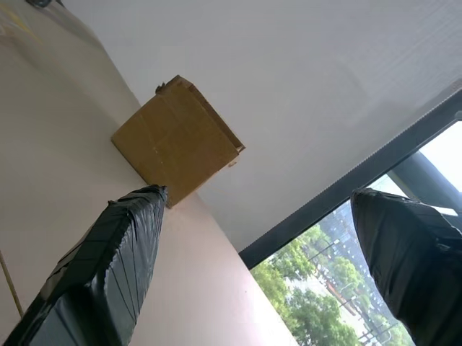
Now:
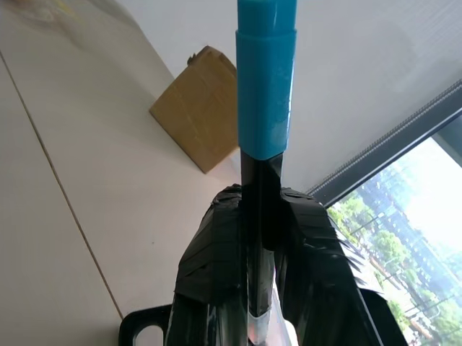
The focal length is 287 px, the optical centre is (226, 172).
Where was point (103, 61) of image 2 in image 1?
[61, 82]
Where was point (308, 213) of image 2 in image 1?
on the gripper
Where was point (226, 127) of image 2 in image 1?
[194, 161]
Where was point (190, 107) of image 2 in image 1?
[156, 137]
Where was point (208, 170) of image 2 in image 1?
[173, 205]
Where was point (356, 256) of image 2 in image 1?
on the gripper
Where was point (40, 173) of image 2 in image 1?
out of view
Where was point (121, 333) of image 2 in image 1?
out of view
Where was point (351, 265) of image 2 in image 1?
on the gripper
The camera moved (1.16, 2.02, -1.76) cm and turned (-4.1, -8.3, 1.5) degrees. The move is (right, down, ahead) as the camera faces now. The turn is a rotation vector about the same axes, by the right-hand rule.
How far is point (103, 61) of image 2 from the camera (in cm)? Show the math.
Same point in image 1: (61, 82)
Lens distortion: small
Without the rotation = (61, 82) rotated by (4.1, 8.3, -1.5) degrees = (107, 70)
Shift in y = 70 - 61 = 9 px, too small to triangulate
Depth by eye ≈ 43.4 cm
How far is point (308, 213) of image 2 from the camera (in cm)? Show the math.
Same point in image 1: it moves with the camera, so can't triangulate
Depth by eye ≈ 7.2 cm
